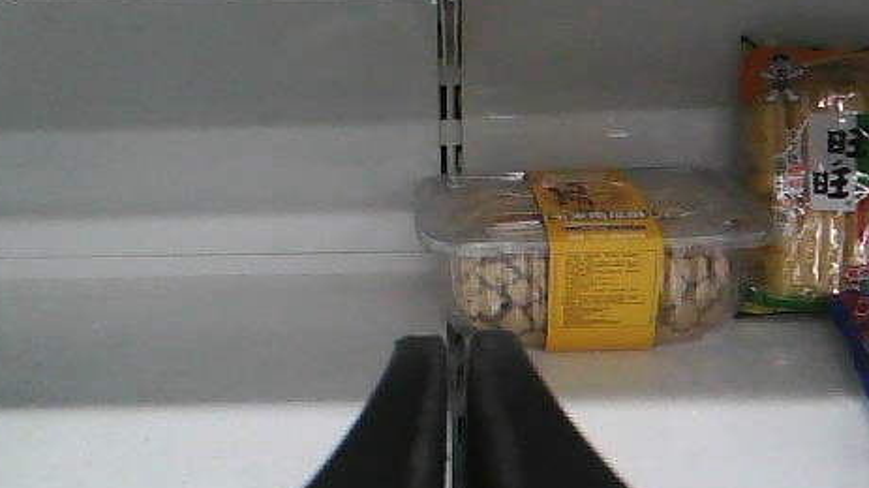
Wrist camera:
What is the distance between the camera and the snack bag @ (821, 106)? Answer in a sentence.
The snack bag @ (821, 106) sits about 68.1 centimetres away.
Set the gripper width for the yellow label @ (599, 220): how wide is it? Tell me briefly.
About 7.2 centimetres, judging by the image.
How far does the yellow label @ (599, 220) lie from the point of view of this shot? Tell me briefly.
Depth: 61.6 centimetres.
